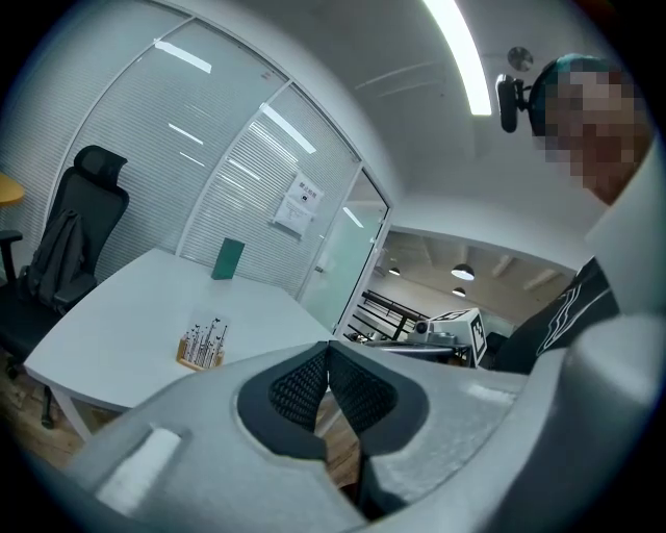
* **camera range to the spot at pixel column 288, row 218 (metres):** 1.28
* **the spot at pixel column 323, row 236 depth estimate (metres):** 1.57
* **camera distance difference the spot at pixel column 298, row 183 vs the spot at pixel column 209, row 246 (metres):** 0.31
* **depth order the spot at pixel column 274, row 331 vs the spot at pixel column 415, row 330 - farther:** spot at pixel column 274, row 331
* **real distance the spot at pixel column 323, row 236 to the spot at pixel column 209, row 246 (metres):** 1.00
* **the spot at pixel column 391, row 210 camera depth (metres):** 2.28
